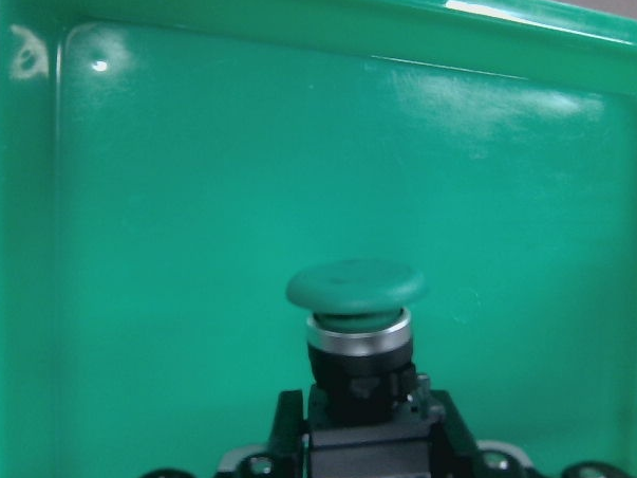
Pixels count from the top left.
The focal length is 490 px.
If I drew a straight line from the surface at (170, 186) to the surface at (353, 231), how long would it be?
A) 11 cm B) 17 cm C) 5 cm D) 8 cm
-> D) 8 cm
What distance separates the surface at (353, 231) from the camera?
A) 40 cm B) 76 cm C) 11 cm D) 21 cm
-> D) 21 cm
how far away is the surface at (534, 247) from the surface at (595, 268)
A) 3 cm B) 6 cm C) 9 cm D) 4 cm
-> D) 4 cm
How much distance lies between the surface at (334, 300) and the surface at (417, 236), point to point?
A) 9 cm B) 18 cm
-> A) 9 cm
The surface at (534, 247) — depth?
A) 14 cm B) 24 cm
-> B) 24 cm
